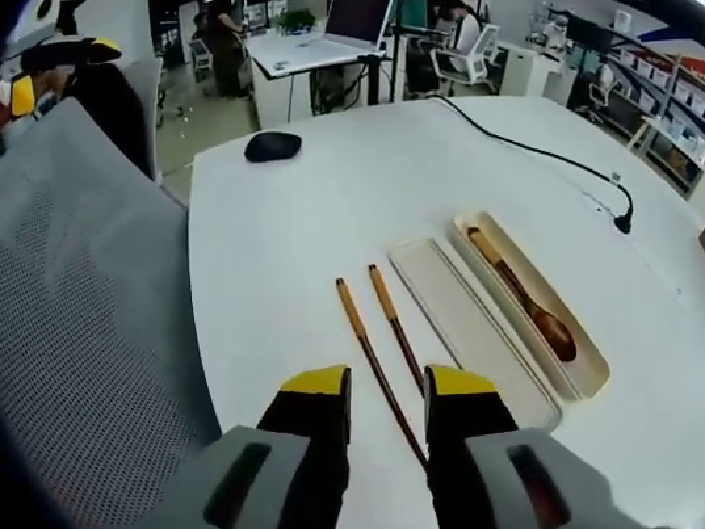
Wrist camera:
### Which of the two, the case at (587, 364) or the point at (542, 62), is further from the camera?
The point at (542, 62)

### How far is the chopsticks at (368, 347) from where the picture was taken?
23.5 cm

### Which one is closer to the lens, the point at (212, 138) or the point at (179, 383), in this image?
The point at (179, 383)

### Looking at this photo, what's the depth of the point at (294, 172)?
40.6 cm

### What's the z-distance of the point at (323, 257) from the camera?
30.1 cm

